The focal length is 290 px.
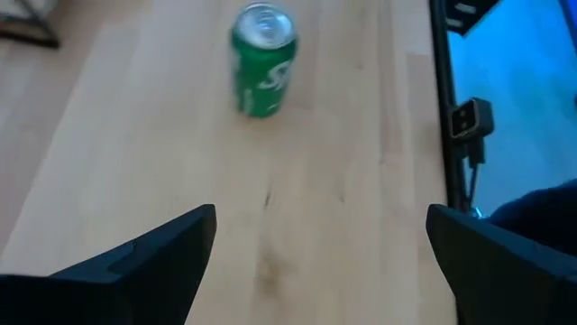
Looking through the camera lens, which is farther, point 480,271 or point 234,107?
point 234,107

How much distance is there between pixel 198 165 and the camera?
0.332m

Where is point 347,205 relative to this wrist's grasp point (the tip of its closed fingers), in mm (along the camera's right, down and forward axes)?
(58, 29, 242)

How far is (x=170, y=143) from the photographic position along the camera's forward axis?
1.096ft

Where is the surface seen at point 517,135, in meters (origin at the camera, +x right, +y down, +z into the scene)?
(1.191, -0.157, 1.522)

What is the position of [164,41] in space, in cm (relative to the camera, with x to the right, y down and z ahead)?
(-16.4, -16.2, 37.6)

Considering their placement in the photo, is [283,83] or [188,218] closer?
[188,218]

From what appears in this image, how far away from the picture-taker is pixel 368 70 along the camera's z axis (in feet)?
1.391

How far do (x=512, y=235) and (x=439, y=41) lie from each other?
1.595 ft

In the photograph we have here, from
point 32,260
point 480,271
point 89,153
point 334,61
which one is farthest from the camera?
point 334,61

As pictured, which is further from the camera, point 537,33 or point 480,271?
point 537,33

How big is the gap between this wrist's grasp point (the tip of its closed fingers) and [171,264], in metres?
0.054

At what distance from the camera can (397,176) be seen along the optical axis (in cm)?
37.7

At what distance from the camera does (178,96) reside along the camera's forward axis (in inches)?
13.97

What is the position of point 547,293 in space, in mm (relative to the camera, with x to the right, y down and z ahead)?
(53, 27, 60)

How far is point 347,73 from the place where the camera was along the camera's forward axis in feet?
1.361

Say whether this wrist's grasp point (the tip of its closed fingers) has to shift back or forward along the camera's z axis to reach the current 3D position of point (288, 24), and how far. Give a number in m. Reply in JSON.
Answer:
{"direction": "forward", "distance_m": 0.161}

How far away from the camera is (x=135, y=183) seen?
313mm

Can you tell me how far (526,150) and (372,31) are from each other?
1521mm

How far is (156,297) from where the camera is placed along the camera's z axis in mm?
70

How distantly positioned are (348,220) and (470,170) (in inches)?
7.19

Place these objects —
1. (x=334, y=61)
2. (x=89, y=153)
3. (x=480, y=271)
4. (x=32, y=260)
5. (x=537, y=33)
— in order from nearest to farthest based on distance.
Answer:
(x=480, y=271) < (x=32, y=260) < (x=89, y=153) < (x=334, y=61) < (x=537, y=33)

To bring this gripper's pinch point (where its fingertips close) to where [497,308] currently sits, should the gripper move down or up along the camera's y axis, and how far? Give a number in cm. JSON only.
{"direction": "down", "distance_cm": 1.7}

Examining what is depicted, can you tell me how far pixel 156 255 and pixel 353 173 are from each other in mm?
317

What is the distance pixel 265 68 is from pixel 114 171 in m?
0.196

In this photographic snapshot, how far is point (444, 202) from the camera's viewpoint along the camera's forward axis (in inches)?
14.89

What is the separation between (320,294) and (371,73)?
30.7 cm
